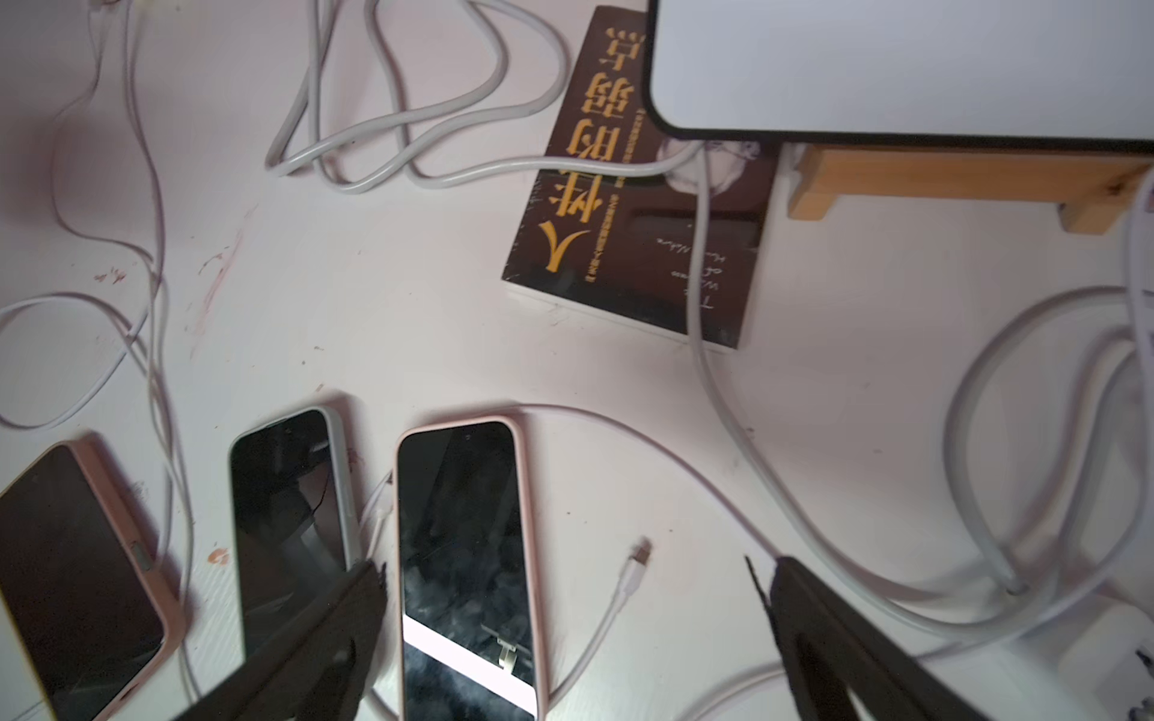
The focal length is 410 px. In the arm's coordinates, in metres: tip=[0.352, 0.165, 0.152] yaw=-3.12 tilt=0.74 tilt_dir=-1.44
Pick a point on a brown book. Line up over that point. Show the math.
Brown book: at (638, 250)
Going straight down, the gripper lands at: (595, 520)
Offset right in the picture ≈ 0.028 m
Offset up in the picture ≈ 0.145 m
Picture right, in the arm's axes = (cos(yaw), sin(yaw)) = (cos(-3.12), sin(-3.12)) = (-1.000, -0.022)
Picture up, in the arm's axes = (-sin(yaw), cos(yaw)) = (0.022, -1.000)
Move = offset right × picture right + offset up × picture up = 0.028 × (-1.000, -0.022) + 0.145 × (0.022, -1.000) = (-0.025, -0.146) m
Goal = tip + move = (0.352, 0.165) + (-0.025, -0.146) = (0.327, 0.019) m
Distance to move = √((-0.025)² + (-0.146)²) = 0.148 m
Lined up before the move (within 0.02 m)? 0.148 ≥ 0.02, so no
